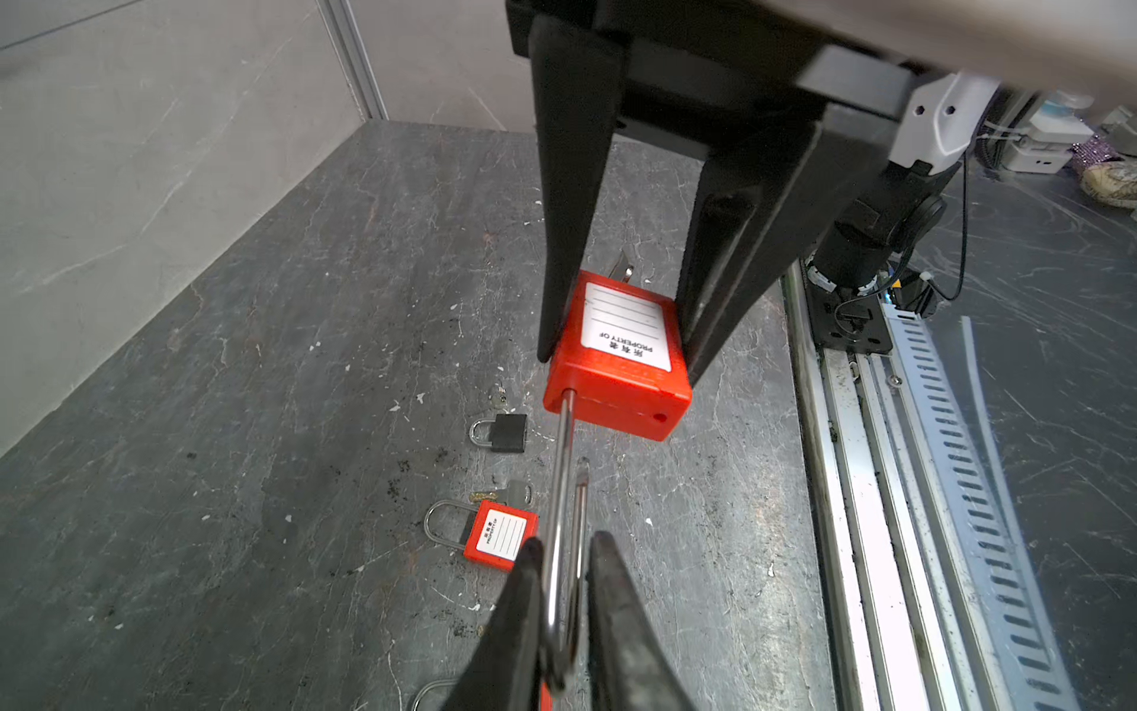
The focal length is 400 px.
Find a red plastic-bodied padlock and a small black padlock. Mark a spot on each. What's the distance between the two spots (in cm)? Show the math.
Red plastic-bodied padlock: pixel (617, 359), depth ≈ 11.0 cm
Small black padlock: pixel (507, 425), depth ≈ 35.6 cm
Gap in the image plane ≈ 9.6 cm
Depth gap = 35.6 - 11.0 = 24.6 cm
Distance = √(gap in the image plane² + depth gap²) = √(9.6² + 24.6²) = 26.4 cm
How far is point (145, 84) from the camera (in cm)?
44.6
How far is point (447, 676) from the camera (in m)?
0.261
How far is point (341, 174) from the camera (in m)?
0.637
